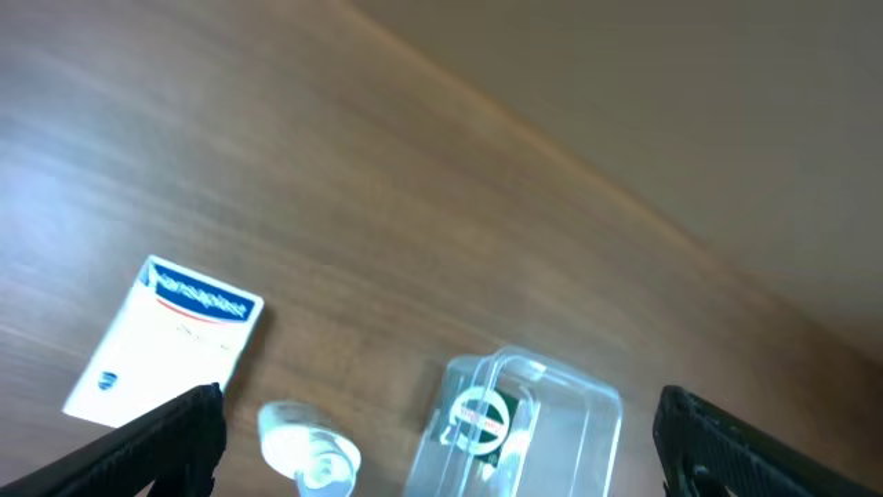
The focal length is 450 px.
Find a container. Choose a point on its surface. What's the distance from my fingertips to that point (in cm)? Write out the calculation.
Where the fingertips would meet: at (437, 408), depth ≈ 9.5 cm
Container: at (522, 428), depth ≈ 42.6 cm
Ahead = object depth - fingertip depth = 42.6 - 9.5 = 33.1 cm
Right of the fingertips ≈ 7.7 cm
Down from the fingertips ≈ 13.7 cm
Straight-line distance = sqrt(ahead^2 + right^2 + down^2) = sqrt(33.1^2 + 7.7^2 + 13.7^2) = 36.6 cm
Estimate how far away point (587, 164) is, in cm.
53.6
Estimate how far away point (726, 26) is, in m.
0.333
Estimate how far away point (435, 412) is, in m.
0.405
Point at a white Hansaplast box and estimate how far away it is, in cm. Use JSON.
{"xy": [180, 332], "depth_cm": 30.5}
